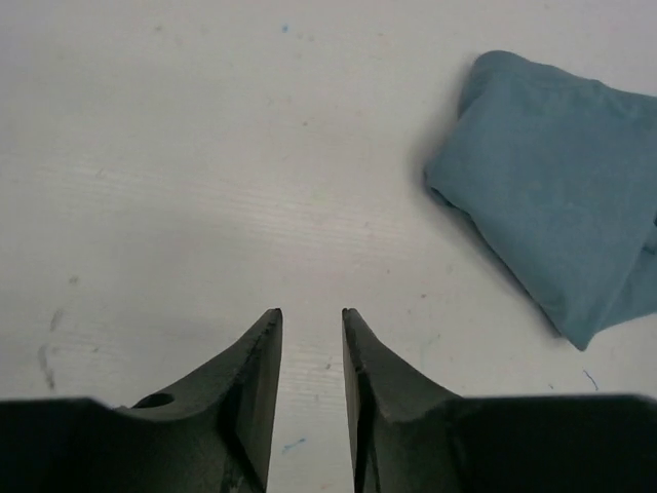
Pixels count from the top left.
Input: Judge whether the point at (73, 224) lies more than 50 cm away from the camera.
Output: no
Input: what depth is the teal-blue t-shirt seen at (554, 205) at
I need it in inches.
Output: 11.2
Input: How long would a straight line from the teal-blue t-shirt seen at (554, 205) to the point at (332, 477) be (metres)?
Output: 0.241
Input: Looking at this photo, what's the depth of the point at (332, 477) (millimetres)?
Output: 260
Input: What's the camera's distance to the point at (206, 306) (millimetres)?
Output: 238
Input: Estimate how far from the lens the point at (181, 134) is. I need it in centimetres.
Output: 23.7
